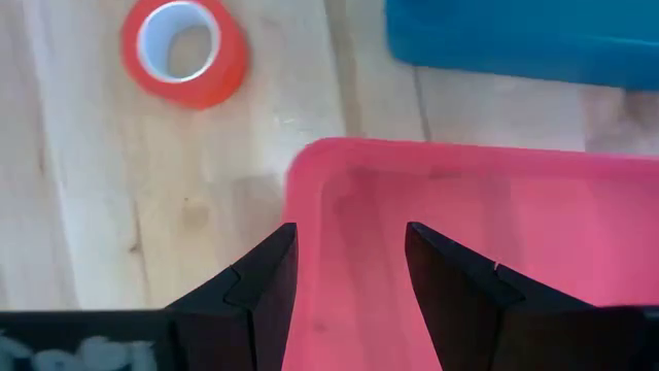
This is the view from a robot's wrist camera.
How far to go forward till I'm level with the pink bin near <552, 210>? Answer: 7.7 centimetres.
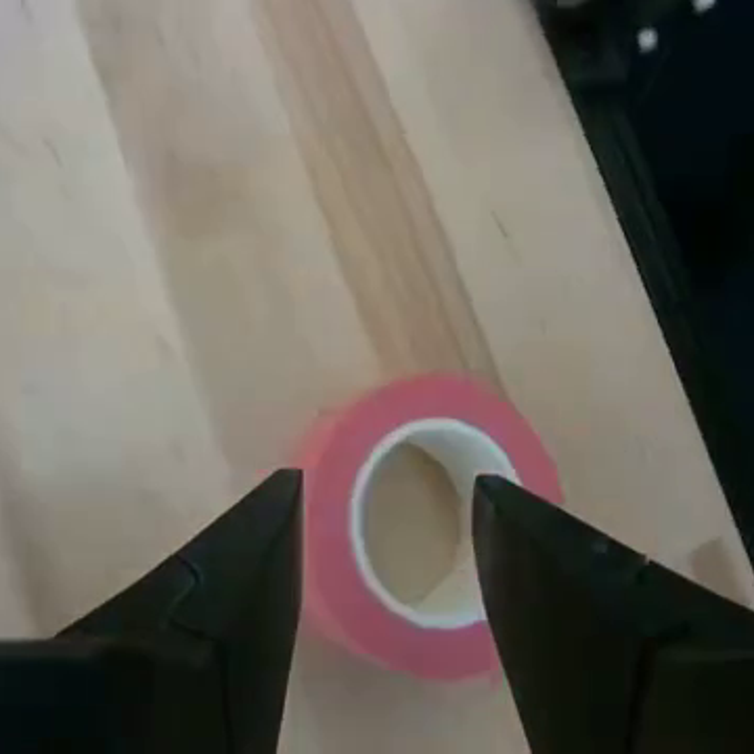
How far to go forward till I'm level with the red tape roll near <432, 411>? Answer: 3.6 centimetres.
